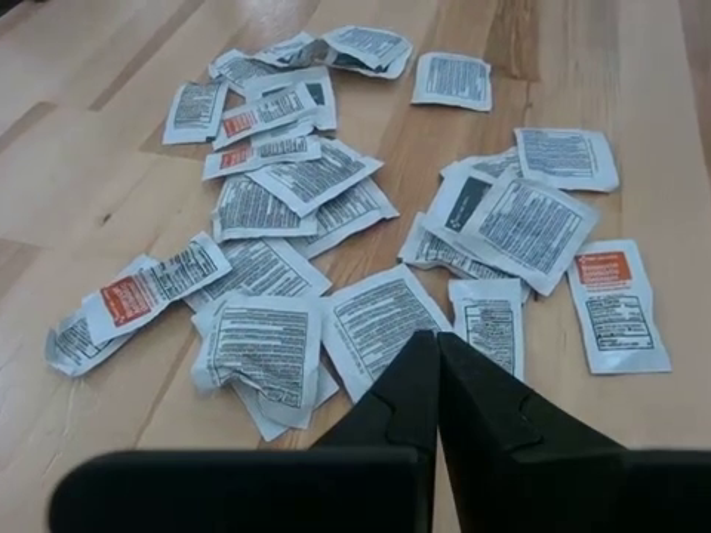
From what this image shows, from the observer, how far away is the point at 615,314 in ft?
0.64

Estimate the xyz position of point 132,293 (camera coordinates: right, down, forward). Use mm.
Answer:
(-95, 12, 213)

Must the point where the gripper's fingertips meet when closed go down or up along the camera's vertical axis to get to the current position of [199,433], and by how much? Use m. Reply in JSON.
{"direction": "down", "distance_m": 0.043}

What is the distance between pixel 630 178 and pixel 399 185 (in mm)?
122

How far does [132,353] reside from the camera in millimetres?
204

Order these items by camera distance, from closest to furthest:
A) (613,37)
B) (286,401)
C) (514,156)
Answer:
1. (286,401)
2. (514,156)
3. (613,37)

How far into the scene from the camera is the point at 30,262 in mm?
237

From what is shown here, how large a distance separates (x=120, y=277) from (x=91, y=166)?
9.4 cm

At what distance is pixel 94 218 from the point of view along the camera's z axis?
251 millimetres

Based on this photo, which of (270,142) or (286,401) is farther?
(270,142)

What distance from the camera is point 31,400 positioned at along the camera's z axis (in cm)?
19.5

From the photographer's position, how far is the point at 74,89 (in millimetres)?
321

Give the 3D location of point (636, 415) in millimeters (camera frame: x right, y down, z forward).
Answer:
(105, 56, 171)

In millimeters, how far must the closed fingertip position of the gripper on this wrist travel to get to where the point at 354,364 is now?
85

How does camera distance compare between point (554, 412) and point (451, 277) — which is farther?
point (451, 277)

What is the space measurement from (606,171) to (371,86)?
0.15 m

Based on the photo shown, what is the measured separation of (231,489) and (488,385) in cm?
5.0

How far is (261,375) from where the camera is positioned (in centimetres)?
18.5

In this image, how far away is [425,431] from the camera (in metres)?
0.06

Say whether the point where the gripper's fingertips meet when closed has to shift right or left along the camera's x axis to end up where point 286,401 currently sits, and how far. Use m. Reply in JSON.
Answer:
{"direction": "left", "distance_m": 0.044}

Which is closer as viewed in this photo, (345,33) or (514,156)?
(514,156)

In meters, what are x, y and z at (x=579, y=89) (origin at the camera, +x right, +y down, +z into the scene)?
(0.140, -0.110, 0.287)

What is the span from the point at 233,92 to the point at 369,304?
17.8 cm

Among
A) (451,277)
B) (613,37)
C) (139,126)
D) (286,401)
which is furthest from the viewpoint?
(613,37)

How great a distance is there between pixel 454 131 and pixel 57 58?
0.28m

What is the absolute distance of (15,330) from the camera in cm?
21.5

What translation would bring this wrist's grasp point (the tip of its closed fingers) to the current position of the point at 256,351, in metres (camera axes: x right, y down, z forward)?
(-0.056, 0.014, 0.081)
